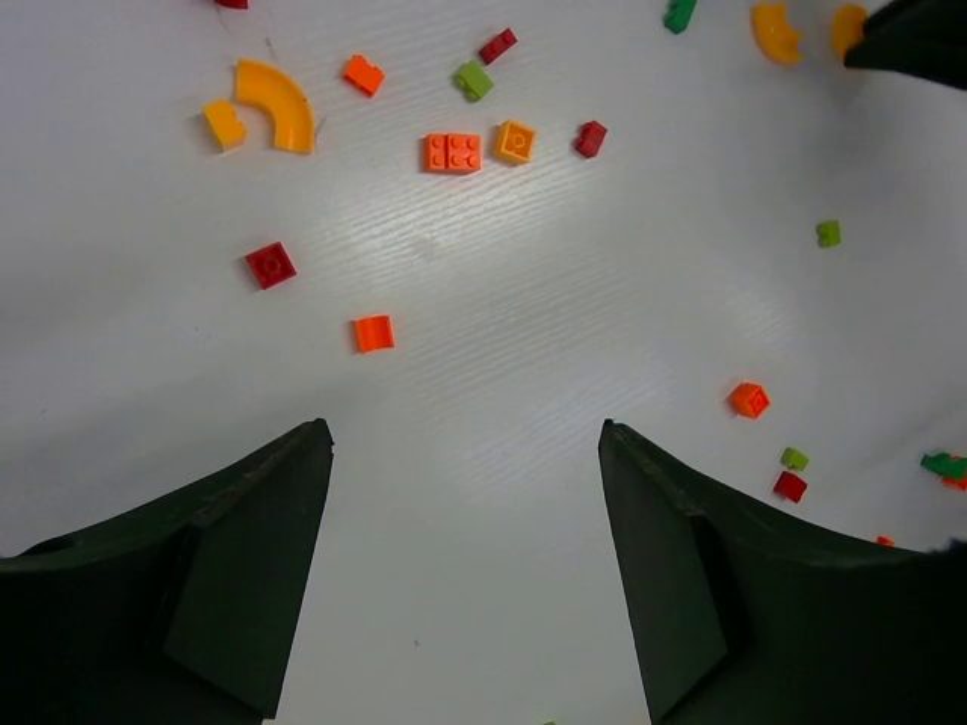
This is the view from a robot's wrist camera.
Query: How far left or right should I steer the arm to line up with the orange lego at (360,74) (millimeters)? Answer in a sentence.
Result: I need to move sideways to line up with the orange lego at (360,74), and the move is 49 millimetres to the left.
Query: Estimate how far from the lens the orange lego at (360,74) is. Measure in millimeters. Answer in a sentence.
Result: The distance between the camera and the orange lego at (360,74) comes out to 260 millimetres.
